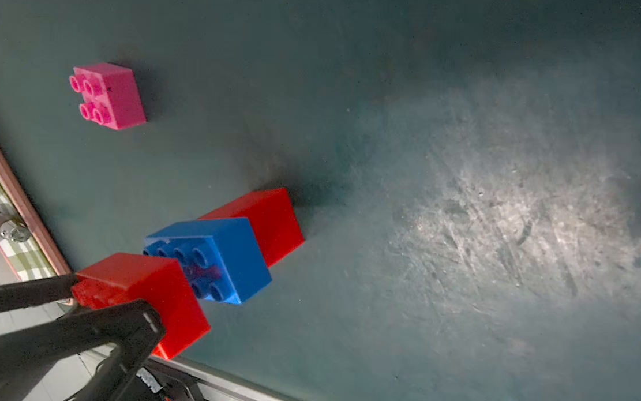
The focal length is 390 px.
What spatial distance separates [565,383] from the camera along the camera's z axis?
149 millimetres

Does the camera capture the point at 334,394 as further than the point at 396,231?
Yes

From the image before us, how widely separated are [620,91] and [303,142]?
0.135 metres

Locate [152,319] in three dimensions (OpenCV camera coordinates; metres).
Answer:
(-0.064, 0.044, 0.159)

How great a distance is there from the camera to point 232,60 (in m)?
0.214

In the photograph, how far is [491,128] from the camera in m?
0.137

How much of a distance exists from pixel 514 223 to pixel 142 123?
0.247 metres

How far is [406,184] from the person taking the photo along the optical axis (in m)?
0.169

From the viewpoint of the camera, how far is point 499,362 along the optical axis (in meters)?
0.167

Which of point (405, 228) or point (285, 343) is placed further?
point (285, 343)

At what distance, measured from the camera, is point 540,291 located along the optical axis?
144mm

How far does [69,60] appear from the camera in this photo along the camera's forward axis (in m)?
0.328

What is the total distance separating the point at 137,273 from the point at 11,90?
1.161 ft

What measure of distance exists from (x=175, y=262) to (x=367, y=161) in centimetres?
9.2

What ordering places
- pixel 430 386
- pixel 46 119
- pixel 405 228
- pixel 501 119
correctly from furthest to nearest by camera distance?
pixel 46 119, pixel 430 386, pixel 405 228, pixel 501 119

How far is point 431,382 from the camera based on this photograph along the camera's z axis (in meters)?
0.200

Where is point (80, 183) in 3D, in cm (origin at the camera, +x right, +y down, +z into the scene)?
(-22.3, -1.3, 40.9)

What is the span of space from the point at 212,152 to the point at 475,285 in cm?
17.3

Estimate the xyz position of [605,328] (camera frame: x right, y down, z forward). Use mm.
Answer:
(109, 45, 131)

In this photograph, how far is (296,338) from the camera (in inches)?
10.63

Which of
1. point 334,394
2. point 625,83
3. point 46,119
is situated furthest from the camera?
point 46,119

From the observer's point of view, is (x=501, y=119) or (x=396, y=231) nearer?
(x=501, y=119)

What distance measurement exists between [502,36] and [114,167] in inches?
12.60
